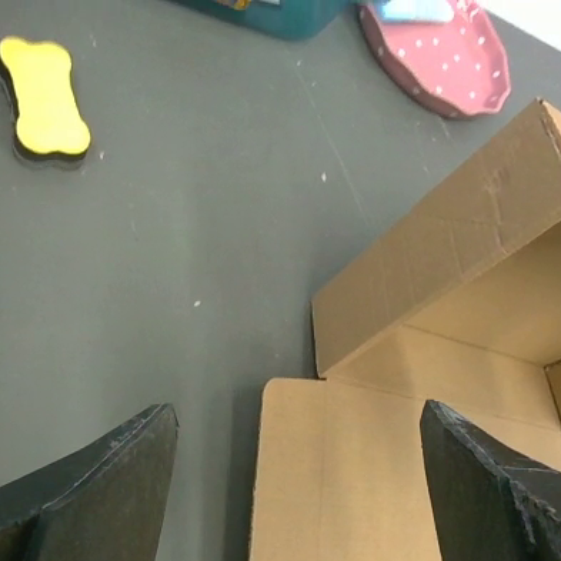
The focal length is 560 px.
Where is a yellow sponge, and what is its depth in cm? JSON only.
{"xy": [33, 70], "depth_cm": 30.9}
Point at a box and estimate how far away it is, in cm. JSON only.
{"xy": [540, 299], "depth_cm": 38.3}
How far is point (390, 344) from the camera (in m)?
0.392
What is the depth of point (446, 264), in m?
0.269
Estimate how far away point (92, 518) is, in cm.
9.2
